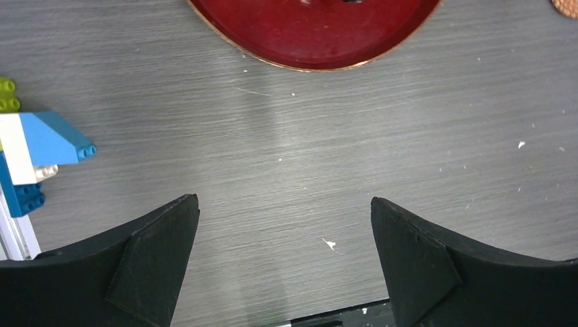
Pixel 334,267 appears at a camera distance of 38 cm.
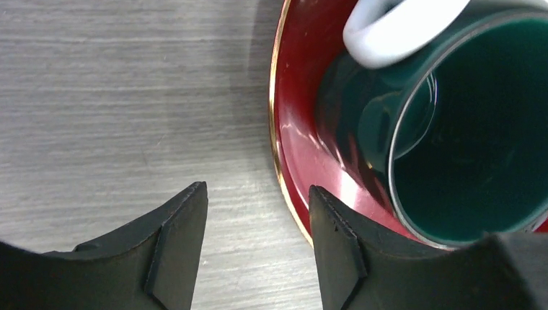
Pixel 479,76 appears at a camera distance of 15 cm.
